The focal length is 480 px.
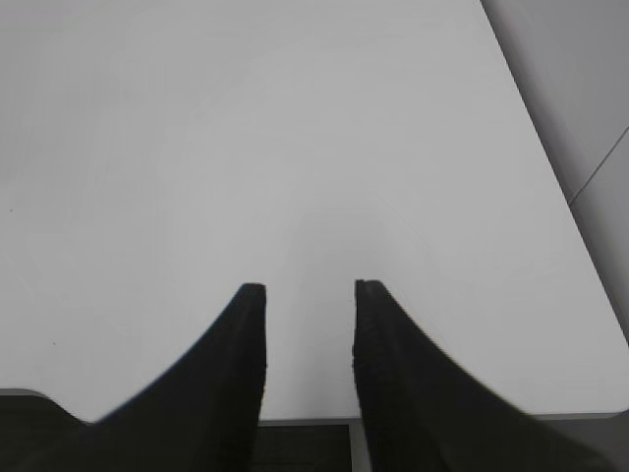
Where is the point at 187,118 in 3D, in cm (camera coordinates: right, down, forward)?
(-13.2, -10.1, 49.1)

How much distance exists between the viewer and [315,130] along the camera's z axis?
49.2cm

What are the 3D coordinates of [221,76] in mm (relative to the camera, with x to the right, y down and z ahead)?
(-105, -156, 532)

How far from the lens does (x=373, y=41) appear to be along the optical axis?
58.3cm

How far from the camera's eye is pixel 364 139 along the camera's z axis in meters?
0.49

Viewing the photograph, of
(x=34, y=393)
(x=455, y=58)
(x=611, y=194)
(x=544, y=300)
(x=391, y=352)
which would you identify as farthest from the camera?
(x=455, y=58)

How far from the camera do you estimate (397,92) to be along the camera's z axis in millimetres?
532

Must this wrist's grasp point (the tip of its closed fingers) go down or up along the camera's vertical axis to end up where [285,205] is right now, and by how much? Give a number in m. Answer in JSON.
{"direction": "up", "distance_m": 0.037}

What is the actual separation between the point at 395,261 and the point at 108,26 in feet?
1.44

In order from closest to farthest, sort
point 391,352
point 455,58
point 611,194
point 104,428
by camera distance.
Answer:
point 104,428
point 391,352
point 611,194
point 455,58

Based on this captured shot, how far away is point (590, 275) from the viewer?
40.8 cm

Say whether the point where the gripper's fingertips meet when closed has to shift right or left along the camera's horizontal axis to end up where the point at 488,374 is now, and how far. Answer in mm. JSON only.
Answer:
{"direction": "right", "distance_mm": 127}

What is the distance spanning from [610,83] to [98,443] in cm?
51.0

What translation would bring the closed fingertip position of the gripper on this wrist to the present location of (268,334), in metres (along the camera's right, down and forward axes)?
(-0.035, 0.062, 0.242)

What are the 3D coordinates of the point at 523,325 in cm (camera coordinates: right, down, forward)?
(16.1, 8.4, 37.9)

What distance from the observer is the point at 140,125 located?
48.2 cm

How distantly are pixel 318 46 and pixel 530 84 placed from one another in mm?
254

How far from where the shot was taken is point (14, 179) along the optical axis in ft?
1.43

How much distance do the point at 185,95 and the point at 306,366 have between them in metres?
0.31

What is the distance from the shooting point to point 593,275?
40.8 centimetres

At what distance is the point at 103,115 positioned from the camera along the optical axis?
1.597 ft

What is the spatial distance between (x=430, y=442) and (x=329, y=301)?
324 millimetres

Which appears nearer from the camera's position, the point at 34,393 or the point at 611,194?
the point at 34,393

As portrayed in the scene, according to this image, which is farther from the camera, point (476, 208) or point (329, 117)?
point (329, 117)

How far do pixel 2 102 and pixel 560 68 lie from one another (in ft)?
1.91

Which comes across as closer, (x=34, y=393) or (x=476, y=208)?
(x=34, y=393)

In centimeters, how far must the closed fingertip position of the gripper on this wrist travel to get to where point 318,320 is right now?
25.7
